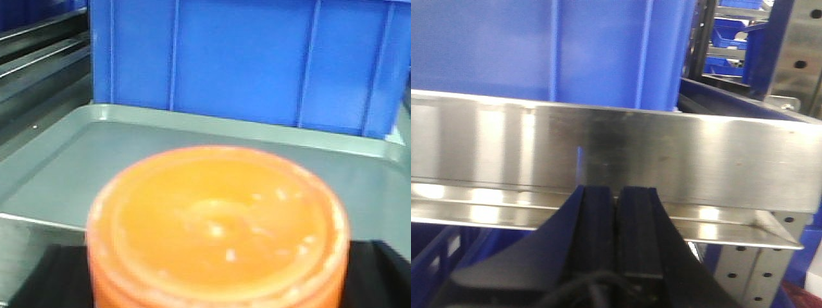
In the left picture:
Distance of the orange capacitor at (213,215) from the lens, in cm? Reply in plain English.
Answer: The depth is 9.6 centimeters.
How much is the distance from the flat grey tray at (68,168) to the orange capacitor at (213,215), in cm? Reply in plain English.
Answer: Straight line: 38.8 centimeters.
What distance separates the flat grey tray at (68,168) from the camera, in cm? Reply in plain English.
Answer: It's roughly 46.5 centimeters from the lens.
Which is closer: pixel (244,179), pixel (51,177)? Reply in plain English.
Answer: Pixel (244,179) is closer to the camera.
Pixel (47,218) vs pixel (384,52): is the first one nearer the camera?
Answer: Yes
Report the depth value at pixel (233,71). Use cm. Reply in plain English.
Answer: Around 55.7 centimeters.
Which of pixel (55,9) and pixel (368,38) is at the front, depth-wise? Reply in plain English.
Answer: The closer one is pixel (368,38).
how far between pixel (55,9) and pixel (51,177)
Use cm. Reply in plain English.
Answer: Somewhere around 64.5 centimeters.
